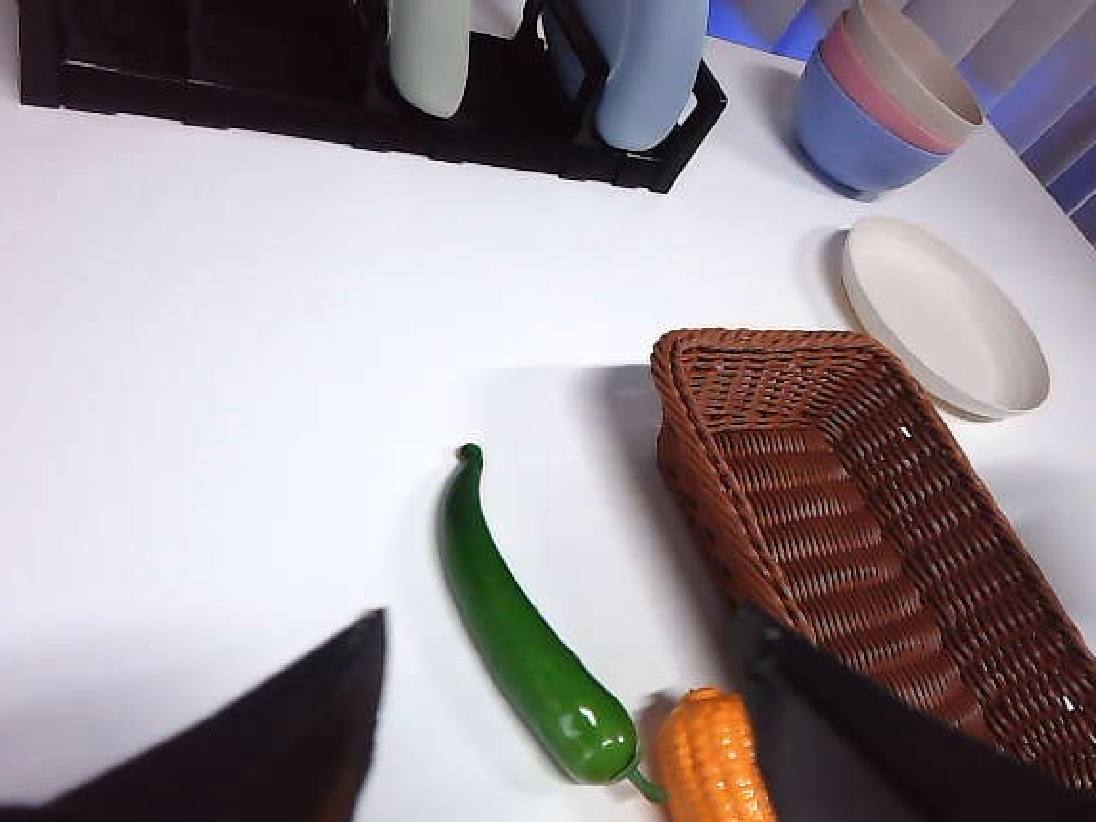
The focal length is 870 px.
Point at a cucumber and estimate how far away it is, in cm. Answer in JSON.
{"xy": [520, 633], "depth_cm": 34.9}
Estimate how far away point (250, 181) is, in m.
0.461
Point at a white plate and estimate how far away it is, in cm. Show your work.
Position in the image: (941, 336)
Edge pixels: (849, 229), (1033, 407)
Apparent span = √((1033 − 849)² + (407 − 229)²) = 256 px
Actual span ≈ 20.3 cm
Depth = focal length × actual span ÷ apparent span = 870 × 20.3 ÷ 256 = 69.0 cm
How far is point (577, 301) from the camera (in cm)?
53.0
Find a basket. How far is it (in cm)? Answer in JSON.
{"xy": [874, 537], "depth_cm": 50.6}
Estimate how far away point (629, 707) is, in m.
0.383
